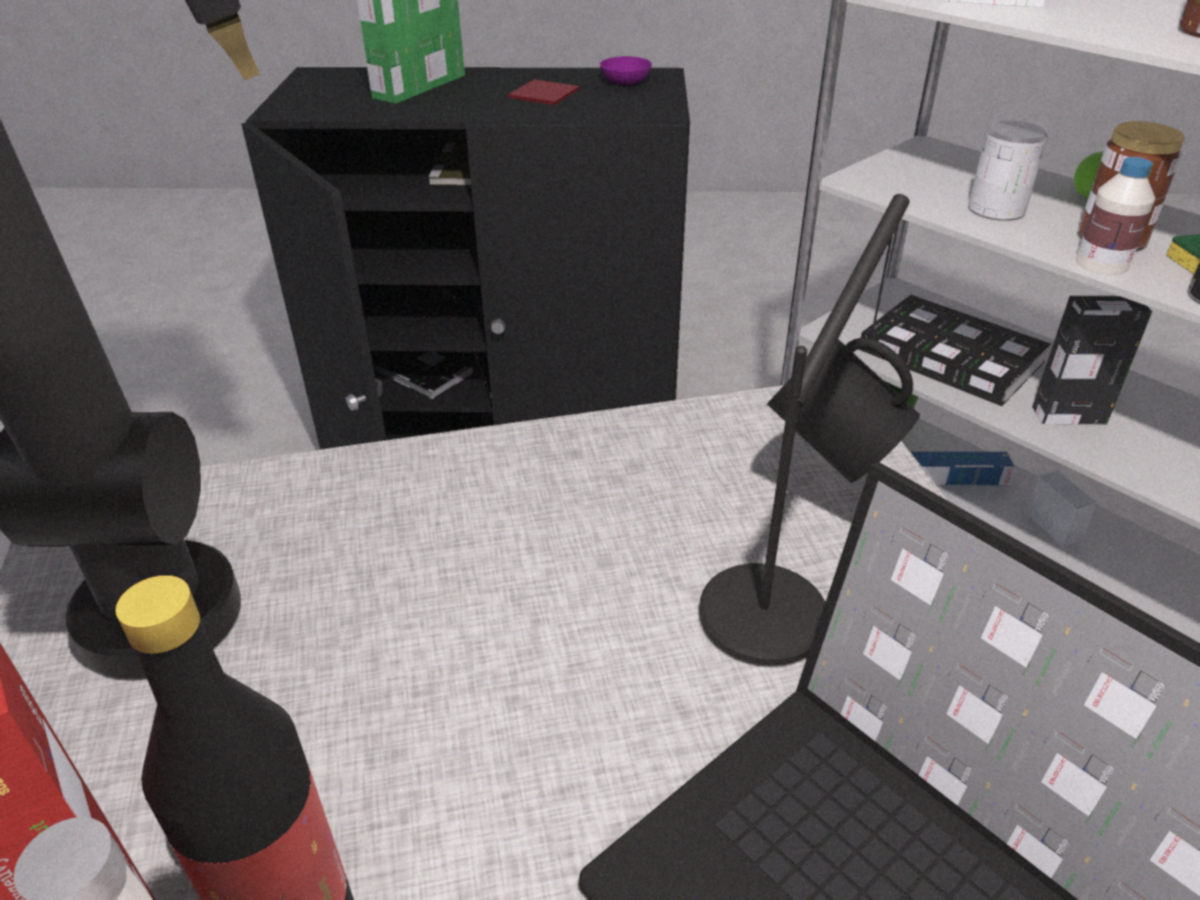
Q1. what is distance of the bottle seen at <225, 765> to the camera
Tell me briefly.
A1. About 45.0 cm.

Q2. Let me know the depth of the surface at <803, 597>. Tell me briefly.
A2. Looks like 79.7 cm.

Q3. Depth to the mug seen at <854, 409>, please. Tell me briefly.
A3. 80.9 cm from the camera.

Q4. What's the distance to the surface at <138, 620> from the camera position? Tell me briefly.
A4. Maybe 40.3 cm.

Q5. Work out how far the surface at <828, 703> is from the camera's viewpoint. Tell me briefly.
A5. Close to 70.3 cm.

Q6. What's the camera depth reading for the surface at <429, 363>? Tell me briefly.
A6. 206.2 cm from the camera.

